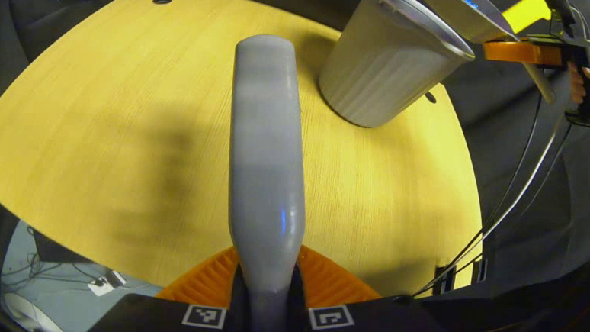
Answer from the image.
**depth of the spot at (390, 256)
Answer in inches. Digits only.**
14.5

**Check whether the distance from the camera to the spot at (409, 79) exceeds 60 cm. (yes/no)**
No.

